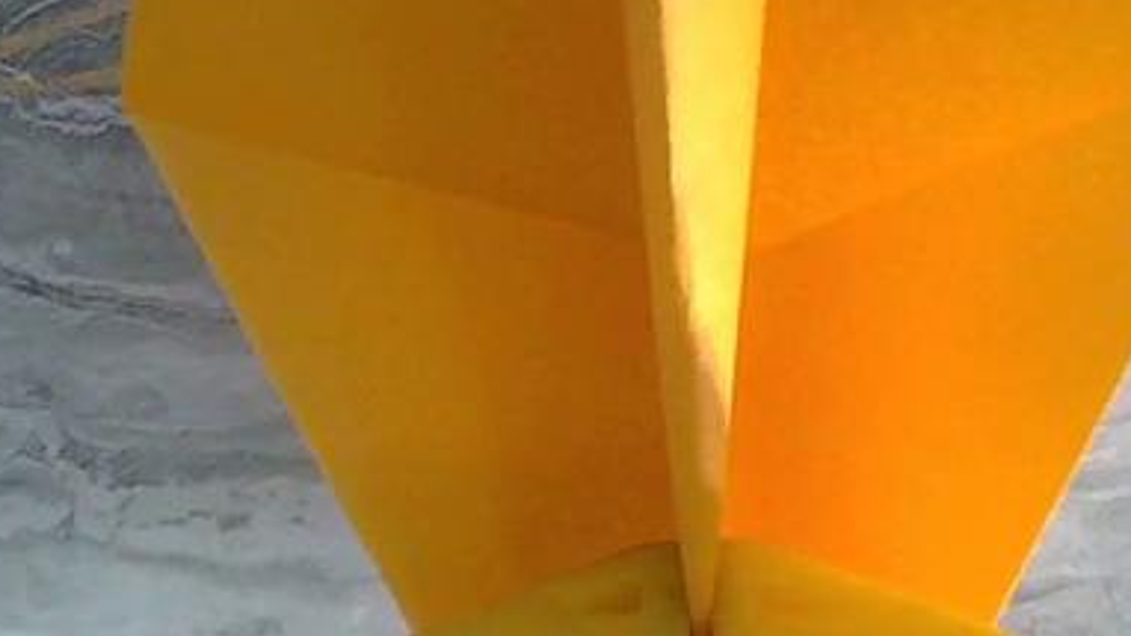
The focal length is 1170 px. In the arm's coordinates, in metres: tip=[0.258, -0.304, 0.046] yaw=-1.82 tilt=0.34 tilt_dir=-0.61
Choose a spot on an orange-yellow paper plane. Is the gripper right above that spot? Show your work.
Orange-yellow paper plane: pixel (700, 48)
Spot straight below the gripper: (662, 463)
Error right in the image: about -0.001 m
Error up in the image: about 0.044 m
Image right, in the arm's axes = (cos(yaw), sin(yaw)) = (cos(-1.82), sin(-1.82)) = (-0.247, -0.969)
Image up, in the arm's axes = (-sin(yaw), cos(yaw)) = (0.969, -0.247)
Move = error right * image right + error up * image up = -0.001 * (-0.247, -0.969) + 0.044 * (0.969, -0.247) = (0.043, -0.010) m
Goal = tip + move = (0.258, -0.304) + (0.043, -0.010) = (0.301, -0.314) m
Length of the move = sqrt(0.043^2 + (-0.010)^2) = 0.044 m
Lined up (within 0.02 m)? 0.044 >= 0.02, so no
